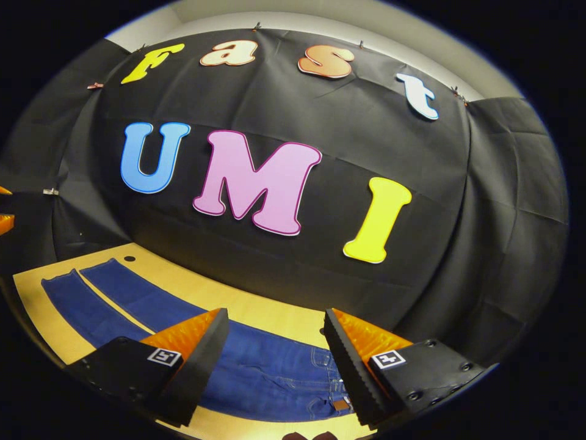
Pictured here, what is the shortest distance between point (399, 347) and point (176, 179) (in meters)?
0.725

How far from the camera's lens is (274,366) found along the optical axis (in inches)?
13.42

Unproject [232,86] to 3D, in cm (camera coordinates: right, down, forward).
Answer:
(-19.8, -53.5, 50.1)

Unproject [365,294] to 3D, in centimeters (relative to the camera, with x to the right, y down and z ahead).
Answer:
(26.4, 29.7, 61.4)

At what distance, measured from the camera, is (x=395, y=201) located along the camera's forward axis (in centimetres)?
52.8

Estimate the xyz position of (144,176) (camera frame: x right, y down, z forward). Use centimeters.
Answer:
(-56.0, -19.3, 56.1)

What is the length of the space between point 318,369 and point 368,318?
376 mm

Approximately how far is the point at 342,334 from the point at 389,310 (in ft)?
2.380

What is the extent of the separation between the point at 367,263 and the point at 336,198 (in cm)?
26.2

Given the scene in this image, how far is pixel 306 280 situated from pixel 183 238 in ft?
1.542

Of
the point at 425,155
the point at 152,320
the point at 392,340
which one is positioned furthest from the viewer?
the point at 425,155

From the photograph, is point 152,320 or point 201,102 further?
point 201,102

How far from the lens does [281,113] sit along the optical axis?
516mm

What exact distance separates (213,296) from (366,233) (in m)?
0.544

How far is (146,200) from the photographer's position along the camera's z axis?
0.594m

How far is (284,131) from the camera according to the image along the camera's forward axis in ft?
1.727

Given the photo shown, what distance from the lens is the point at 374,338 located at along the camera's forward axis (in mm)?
86

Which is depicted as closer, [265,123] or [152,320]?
[152,320]

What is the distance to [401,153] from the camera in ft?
1.672

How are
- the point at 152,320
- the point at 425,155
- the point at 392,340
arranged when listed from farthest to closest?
the point at 425,155
the point at 152,320
the point at 392,340

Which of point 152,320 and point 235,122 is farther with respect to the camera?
point 235,122

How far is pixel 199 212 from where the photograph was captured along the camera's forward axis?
0.590m

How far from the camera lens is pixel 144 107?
0.482 meters
